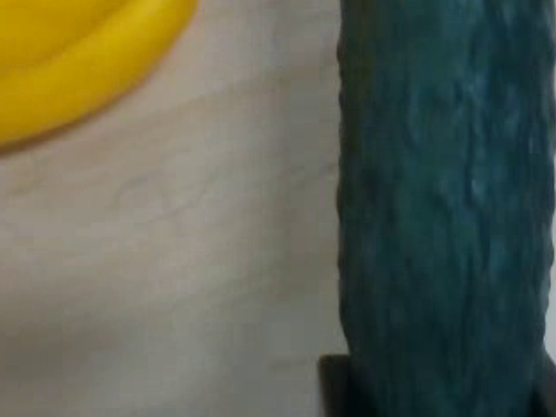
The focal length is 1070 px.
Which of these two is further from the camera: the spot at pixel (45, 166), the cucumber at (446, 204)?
The spot at pixel (45, 166)
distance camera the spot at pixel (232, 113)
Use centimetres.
About 26.8cm
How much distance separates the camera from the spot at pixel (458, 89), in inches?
About 6.4in
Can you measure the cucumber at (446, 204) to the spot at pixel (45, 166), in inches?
About 5.3in
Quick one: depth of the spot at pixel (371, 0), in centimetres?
About 17.0cm
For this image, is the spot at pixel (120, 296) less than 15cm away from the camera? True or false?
False
